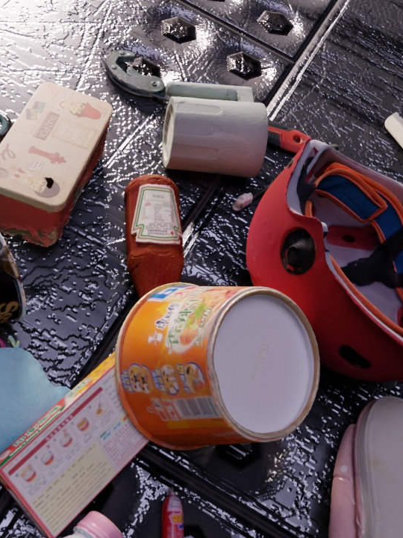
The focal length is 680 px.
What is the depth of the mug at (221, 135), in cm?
77.4
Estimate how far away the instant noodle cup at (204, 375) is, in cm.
57.5
